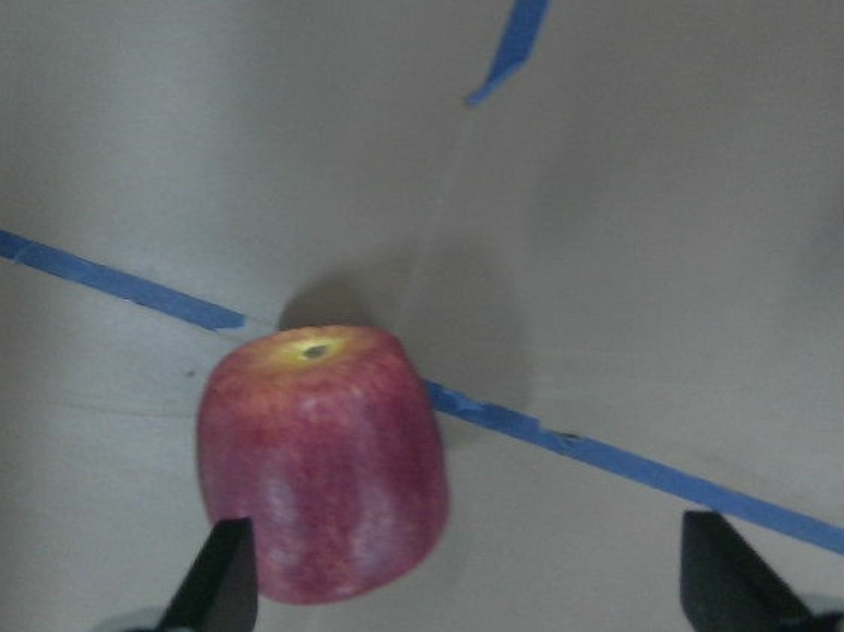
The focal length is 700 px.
Is the breadth of the apple smaller than 100 mm? Return a boolean.
True
